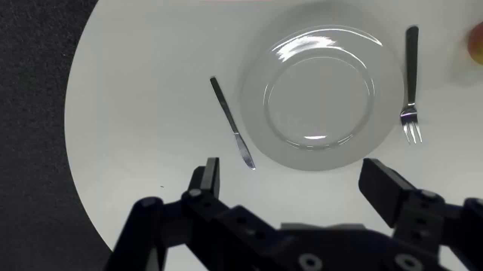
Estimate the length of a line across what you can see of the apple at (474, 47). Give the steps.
True size ≈ 4.7 cm
Edge pixels: (474, 26), (474, 61)
Size in the image = 61 − 26 = 35 px
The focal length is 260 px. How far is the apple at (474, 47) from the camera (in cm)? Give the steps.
Depth = focal length × true size ÷ size in the image = 260 × 4.7 ÷ 35 = 34.9 cm
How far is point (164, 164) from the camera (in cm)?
54.3
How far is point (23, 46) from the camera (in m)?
1.22
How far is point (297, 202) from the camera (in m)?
0.55
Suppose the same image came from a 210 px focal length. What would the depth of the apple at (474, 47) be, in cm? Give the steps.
Depth = focal length × true size ÷ size in the image = 210 × 4.7 ÷ 35 = 28.2 cm
